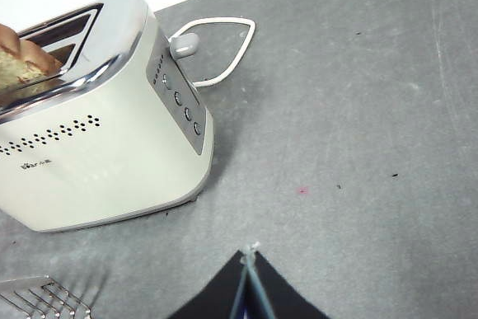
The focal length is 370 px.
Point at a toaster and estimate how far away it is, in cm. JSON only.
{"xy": [100, 142], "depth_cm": 32.3}
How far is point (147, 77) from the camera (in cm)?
31.6
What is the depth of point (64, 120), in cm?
30.2
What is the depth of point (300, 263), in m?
0.333
